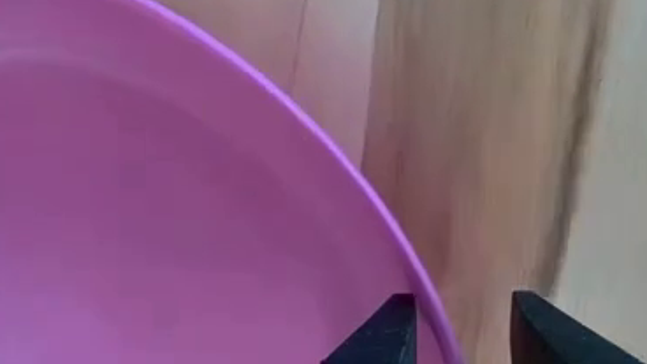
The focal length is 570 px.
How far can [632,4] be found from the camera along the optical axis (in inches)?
3.76

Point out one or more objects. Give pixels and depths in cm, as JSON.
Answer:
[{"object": "magenta plate", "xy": [101, 238], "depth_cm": 13.5}]

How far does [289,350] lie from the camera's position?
13.0 cm

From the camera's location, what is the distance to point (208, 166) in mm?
123

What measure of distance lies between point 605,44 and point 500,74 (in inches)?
0.77

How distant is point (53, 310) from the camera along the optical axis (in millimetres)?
144

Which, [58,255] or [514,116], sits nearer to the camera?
[514,116]

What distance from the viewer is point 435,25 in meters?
0.11

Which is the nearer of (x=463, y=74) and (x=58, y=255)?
(x=463, y=74)

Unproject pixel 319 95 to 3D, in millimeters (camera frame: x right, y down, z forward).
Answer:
(0, -18, 120)

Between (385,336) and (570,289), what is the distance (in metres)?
0.05

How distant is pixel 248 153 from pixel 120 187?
31mm

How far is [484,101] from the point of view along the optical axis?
10.9 cm

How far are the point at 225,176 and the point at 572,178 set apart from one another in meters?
0.07

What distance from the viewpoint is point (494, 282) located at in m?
0.12

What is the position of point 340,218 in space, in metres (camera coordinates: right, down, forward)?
(0.004, 0.008, 0.116)

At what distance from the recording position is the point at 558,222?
0.11 m

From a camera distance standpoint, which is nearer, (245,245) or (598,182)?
(598,182)
